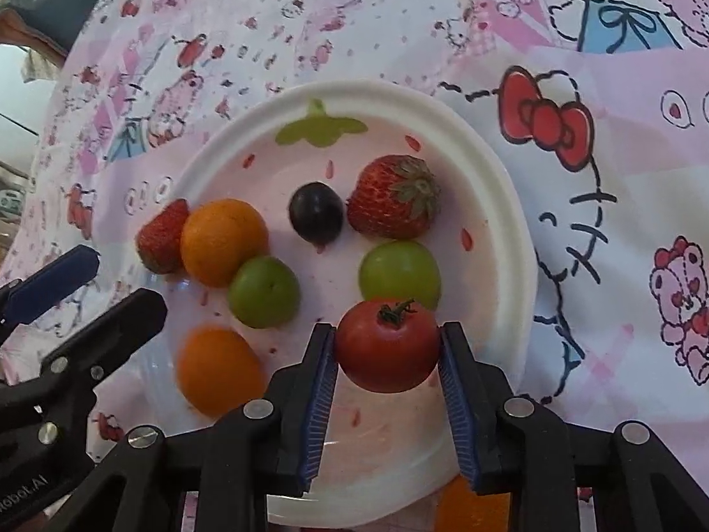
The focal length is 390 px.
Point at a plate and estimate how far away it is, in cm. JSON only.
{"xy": [388, 451], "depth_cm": 13.4}
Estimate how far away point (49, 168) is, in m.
0.28
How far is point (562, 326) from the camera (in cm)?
13.0
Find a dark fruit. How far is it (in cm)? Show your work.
Position in the image: (314, 209)
Edges: (295, 191), (338, 235)
Size in pixels = sqrt((338 - 295)^2 + (235 - 191)^2) = 62 px
Real size: about 2.8 cm
Depth = focal length * real size / size in pixels = 390 * 2.8 / 62 = 17.6 cm
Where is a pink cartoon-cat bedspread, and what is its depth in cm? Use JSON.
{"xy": [669, 16], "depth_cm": 12.8}
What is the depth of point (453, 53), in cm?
16.9
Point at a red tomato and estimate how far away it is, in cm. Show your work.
Position in the image: (385, 342)
Edges: (335, 346), (439, 346)
Size in pixels = 439 - 335 = 104 px
Real size: about 2.9 cm
Depth = focal length * real size / size in pixels = 390 * 2.9 / 104 = 10.9 cm
